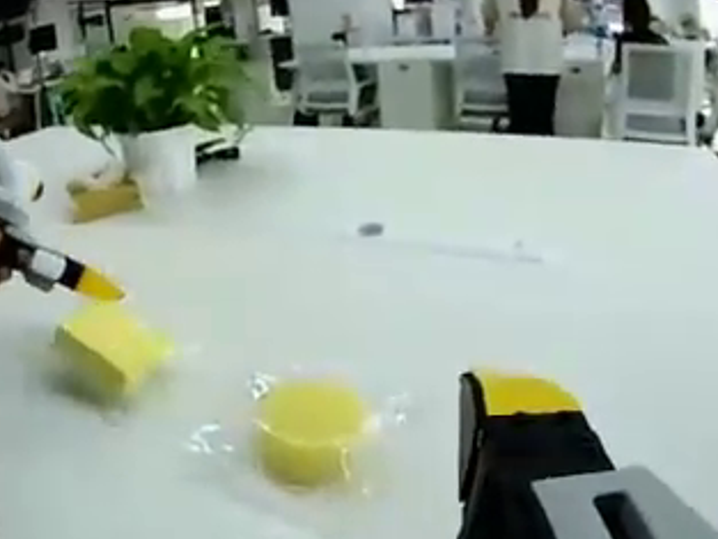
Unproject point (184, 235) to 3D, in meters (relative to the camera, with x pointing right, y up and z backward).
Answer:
(-0.261, 0.049, -0.695)

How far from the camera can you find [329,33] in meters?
5.156

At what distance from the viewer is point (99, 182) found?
0.753 metres

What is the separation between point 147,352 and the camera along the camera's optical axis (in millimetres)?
389

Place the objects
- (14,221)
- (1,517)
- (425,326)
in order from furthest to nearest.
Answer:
(425,326), (14,221), (1,517)

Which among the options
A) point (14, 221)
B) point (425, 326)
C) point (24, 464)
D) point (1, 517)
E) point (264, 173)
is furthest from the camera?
point (264, 173)

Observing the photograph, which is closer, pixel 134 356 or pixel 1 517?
pixel 1 517

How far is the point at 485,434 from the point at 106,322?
39.8 cm

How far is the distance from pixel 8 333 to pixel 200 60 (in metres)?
0.581

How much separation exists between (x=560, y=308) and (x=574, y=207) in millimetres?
282

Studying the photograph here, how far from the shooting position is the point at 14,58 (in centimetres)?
424.0

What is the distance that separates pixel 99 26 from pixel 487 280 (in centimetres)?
569.1

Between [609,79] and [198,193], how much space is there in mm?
2692

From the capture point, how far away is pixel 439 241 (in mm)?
646

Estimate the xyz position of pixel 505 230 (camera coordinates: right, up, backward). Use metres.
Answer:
(0.207, 0.046, -0.661)

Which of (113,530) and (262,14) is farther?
(262,14)

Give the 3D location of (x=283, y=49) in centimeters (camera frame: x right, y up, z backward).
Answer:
(-79.5, 249.8, -507.8)

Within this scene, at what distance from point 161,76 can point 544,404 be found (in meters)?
0.827

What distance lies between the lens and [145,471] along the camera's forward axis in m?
0.319

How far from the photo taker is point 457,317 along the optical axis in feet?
1.626

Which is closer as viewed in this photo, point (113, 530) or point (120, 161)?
point (113, 530)

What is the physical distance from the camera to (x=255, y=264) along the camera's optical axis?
0.610 metres

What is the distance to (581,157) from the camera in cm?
92.4
